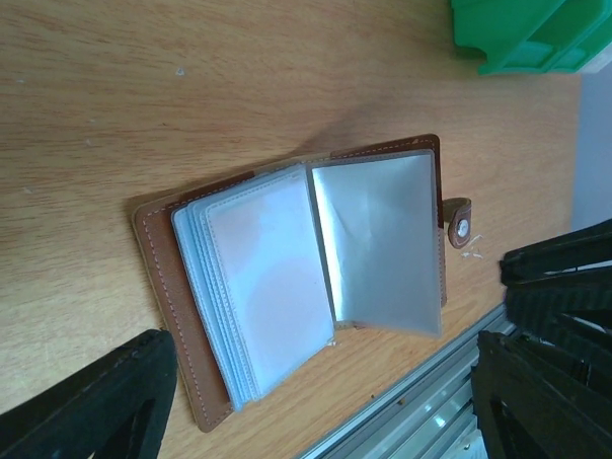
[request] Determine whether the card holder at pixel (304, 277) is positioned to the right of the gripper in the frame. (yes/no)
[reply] no
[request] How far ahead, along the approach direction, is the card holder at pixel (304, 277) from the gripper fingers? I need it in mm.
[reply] about 89 millimetres
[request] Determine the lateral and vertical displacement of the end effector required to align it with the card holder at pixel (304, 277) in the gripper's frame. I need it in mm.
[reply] 10 millimetres left, then 40 millimetres down
